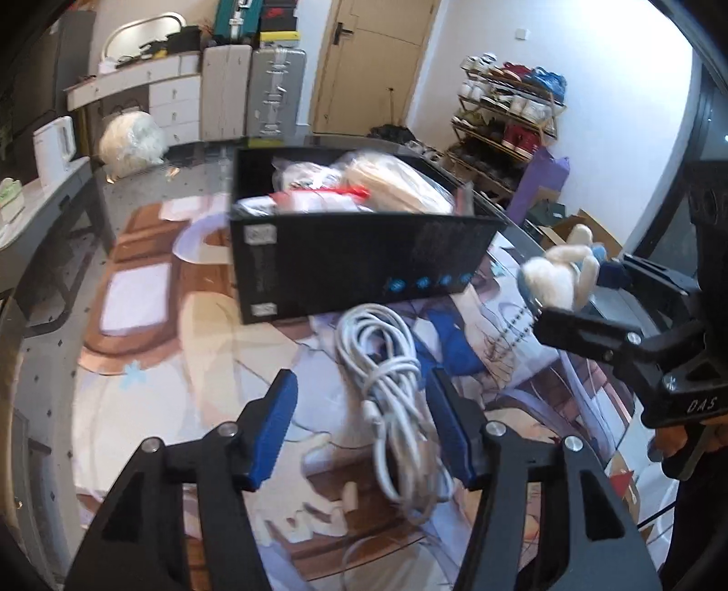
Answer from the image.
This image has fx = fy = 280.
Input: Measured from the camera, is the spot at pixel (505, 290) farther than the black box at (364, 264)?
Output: yes
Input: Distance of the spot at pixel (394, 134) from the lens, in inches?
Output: 80.0 in
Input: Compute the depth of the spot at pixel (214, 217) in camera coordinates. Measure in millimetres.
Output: 235 mm
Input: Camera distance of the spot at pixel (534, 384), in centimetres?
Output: 17.4 cm
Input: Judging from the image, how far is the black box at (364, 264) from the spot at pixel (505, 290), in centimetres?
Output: 16.4 cm
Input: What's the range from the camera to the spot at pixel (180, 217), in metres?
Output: 0.225 m
